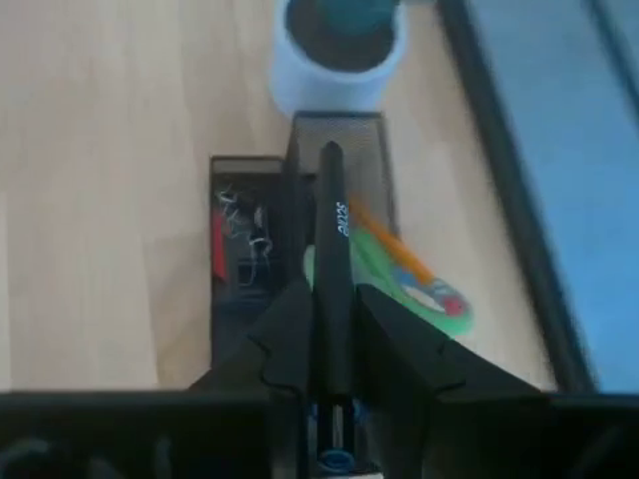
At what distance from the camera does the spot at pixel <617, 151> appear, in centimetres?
156.0 centimetres

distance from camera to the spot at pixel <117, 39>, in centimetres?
34.5 centimetres

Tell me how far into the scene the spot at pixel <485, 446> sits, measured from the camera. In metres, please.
0.051 metres

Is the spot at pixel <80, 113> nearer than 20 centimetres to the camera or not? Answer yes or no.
no

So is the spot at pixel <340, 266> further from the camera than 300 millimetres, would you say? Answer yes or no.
no

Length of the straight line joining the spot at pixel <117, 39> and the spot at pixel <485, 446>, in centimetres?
39.8 centimetres

